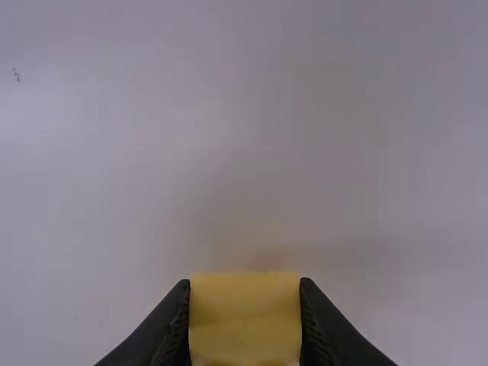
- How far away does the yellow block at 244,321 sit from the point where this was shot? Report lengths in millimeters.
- Approx. 82 mm.
